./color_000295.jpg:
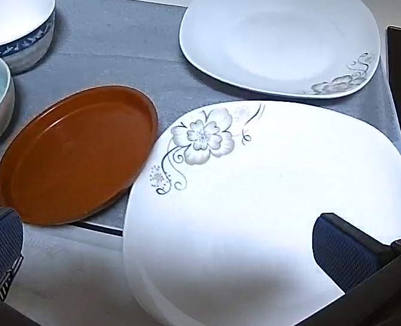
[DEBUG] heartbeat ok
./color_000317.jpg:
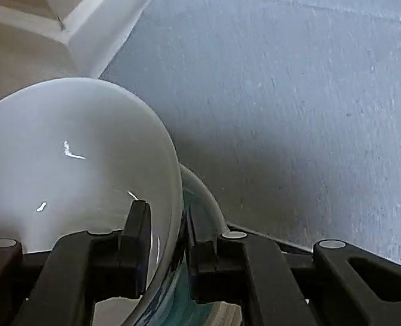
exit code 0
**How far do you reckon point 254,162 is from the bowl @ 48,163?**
Roughly 15.7cm.

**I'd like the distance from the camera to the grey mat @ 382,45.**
Roughly 31.6cm.

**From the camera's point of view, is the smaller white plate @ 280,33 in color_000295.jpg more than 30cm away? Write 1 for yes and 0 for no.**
1

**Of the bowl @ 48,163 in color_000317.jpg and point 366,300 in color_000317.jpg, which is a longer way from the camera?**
The bowl @ 48,163 in color_000317.jpg.

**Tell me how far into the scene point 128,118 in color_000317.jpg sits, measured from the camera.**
Roughly 14.5cm.

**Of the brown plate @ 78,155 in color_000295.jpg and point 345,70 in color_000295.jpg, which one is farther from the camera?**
Point 345,70 in color_000295.jpg.

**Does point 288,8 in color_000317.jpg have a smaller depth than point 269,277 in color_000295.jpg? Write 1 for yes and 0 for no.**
0

